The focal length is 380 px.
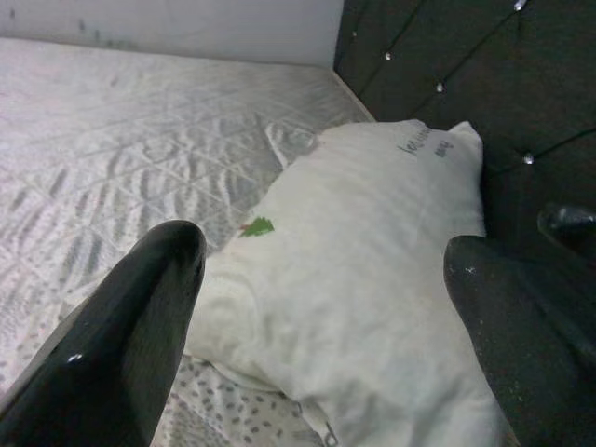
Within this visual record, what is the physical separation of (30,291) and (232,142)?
0.506 metres

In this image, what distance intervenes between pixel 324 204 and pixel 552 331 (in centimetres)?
37.9

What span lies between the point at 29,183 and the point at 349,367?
614 mm

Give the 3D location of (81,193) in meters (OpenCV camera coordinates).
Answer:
(-0.372, -0.049, 0.630)

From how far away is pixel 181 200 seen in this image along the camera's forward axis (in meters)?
0.657

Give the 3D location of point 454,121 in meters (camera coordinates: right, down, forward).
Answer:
(0.304, -0.202, 0.753)

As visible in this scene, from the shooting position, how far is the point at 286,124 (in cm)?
97.3

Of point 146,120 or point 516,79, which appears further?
point 146,120

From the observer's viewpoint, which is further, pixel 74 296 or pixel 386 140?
pixel 386 140

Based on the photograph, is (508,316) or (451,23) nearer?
(508,316)

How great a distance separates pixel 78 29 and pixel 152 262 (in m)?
1.470

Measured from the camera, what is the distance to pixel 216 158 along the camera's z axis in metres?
0.787

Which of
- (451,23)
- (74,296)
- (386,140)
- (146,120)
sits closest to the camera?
(74,296)

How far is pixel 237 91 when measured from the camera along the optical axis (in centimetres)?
109.5

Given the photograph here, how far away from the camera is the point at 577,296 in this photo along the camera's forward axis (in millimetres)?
66

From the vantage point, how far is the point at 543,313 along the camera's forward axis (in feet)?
0.215

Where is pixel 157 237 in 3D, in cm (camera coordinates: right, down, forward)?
(-3.3, 0.4, 8.5)

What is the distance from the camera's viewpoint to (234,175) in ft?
2.453

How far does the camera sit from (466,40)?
71.3 cm

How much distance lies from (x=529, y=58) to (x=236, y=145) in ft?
1.871

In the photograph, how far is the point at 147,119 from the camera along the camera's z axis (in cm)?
87.8

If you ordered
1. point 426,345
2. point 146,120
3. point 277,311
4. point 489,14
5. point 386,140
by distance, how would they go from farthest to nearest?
1. point 146,120
2. point 489,14
3. point 386,140
4. point 277,311
5. point 426,345

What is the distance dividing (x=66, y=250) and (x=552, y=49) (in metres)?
0.751
